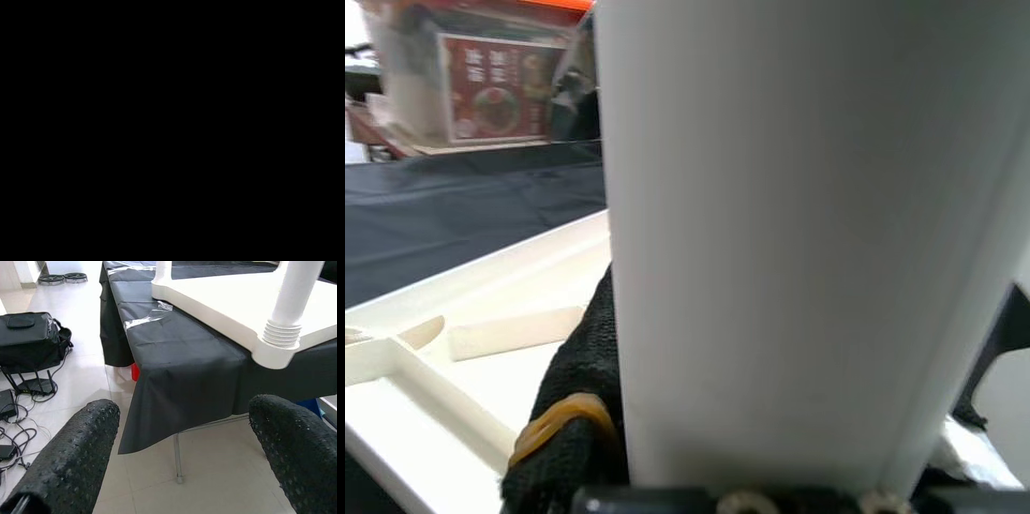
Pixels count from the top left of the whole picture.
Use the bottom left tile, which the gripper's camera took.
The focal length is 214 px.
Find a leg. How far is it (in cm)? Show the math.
Position in the image: (295, 300)
Opposite edges: (277, 296), (305, 305)
Size in pixels = sqrt((305 - 277)**2 + (305 - 296)**2) = 29 px
Physical size ~ 3.5 cm
Depth = focal length * physical size / size in pixels = 214 * 3.5 / 29 = 25.8 cm
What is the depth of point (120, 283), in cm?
61.9
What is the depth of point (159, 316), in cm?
42.7
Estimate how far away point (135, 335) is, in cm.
36.8
